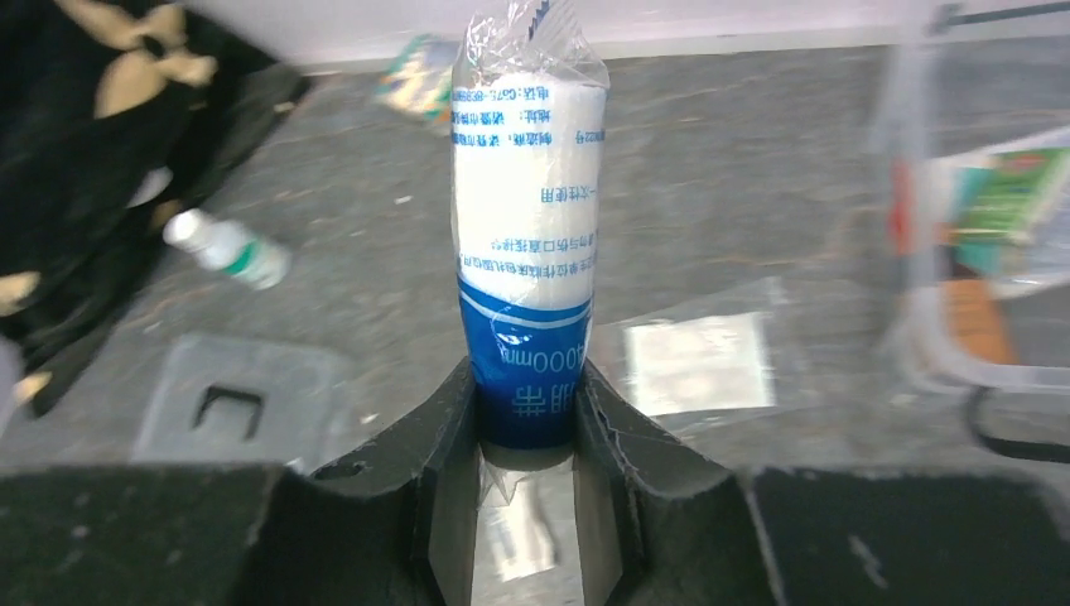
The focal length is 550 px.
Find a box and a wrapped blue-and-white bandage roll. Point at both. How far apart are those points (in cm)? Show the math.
Box: pixel (972, 253), depth ≈ 30.7 cm
Wrapped blue-and-white bandage roll: pixel (524, 190), depth ≈ 10.0 cm
Difference across the image ≈ 25.2 cm
Depth difference = 30.7 − 10.0 = 20.7 cm
Distance = √(difference across the image² + depth difference²) = √(25.2² + 20.7²) = 32.6 cm
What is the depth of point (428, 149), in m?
0.523
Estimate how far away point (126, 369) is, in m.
0.580
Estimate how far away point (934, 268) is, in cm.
23.4
